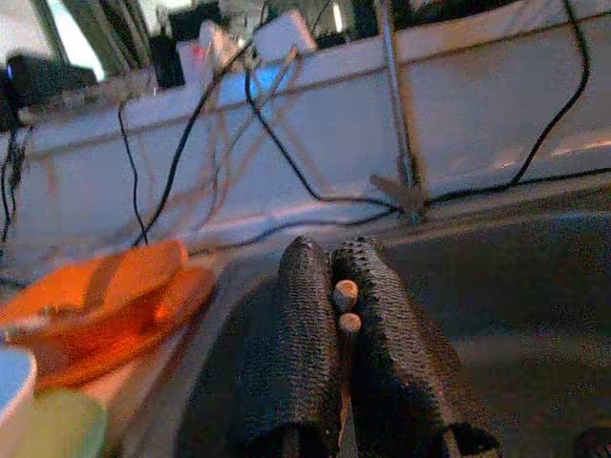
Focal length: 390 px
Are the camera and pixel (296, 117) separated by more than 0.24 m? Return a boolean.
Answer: true
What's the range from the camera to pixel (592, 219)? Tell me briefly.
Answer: The image puts pixel (592, 219) at a depth of 0.415 m.
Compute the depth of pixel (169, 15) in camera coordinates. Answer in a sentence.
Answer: The distance between the camera and pixel (169, 15) comes out to 0.530 m.
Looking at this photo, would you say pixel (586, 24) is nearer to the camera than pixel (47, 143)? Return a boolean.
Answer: true
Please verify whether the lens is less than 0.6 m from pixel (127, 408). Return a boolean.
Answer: true
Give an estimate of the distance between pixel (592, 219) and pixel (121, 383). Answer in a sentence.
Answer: A straight line from pixel (592, 219) to pixel (121, 383) would be 0.497 m long.
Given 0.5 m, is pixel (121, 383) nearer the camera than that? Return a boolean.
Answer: true
